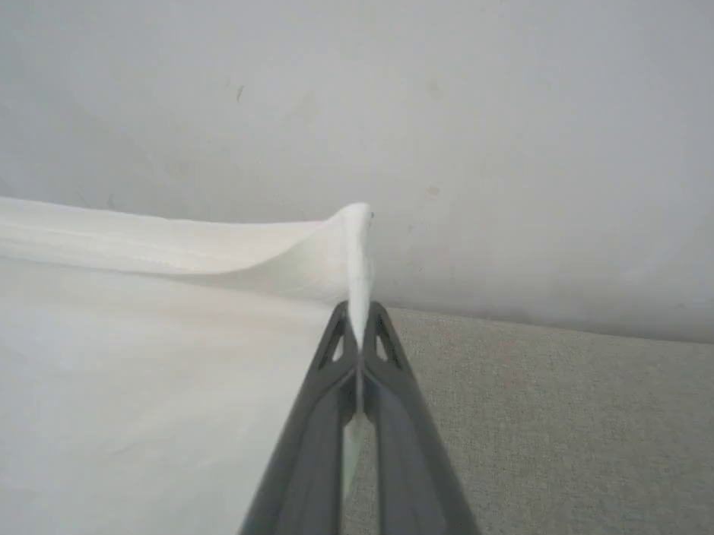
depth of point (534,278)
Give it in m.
0.397 metres
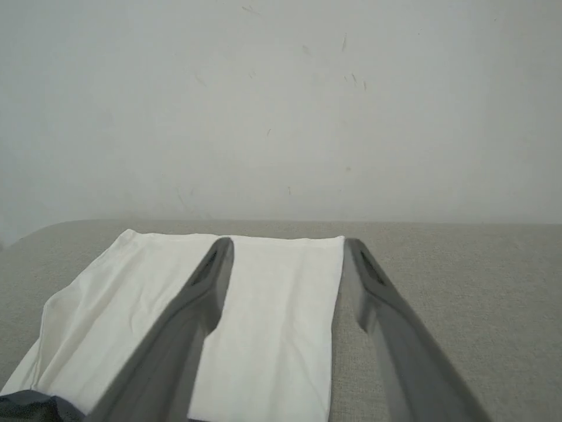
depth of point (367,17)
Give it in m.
0.425 metres
